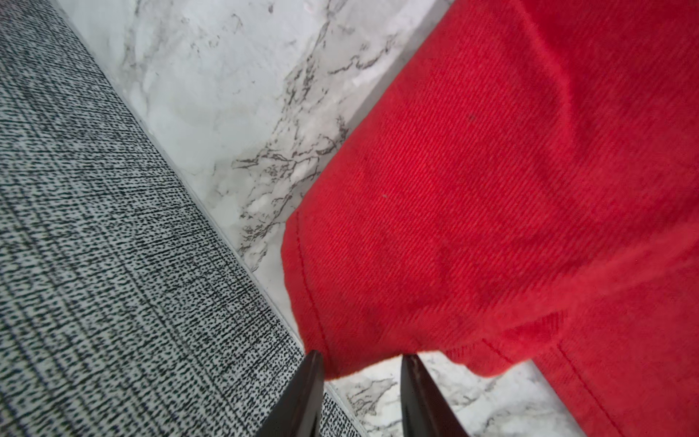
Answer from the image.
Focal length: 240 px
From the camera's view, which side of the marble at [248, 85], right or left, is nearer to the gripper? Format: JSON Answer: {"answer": "right"}
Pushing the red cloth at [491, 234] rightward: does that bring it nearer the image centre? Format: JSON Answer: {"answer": "no"}
